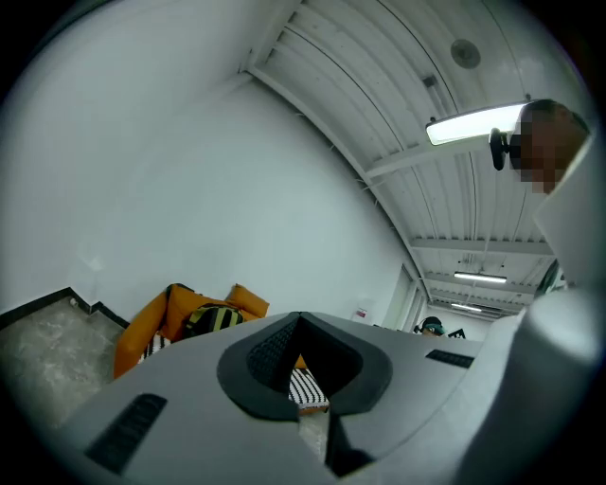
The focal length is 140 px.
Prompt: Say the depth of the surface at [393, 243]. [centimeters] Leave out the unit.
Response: 222.7

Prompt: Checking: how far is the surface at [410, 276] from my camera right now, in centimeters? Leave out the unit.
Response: 305.0

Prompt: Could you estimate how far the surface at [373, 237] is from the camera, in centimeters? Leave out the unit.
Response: 188.6

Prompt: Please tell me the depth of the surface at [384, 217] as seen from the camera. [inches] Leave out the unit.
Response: 80.5

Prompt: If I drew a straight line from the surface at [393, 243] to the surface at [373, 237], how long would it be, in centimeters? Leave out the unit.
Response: 67.3

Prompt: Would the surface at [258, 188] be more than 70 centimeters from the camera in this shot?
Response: Yes.

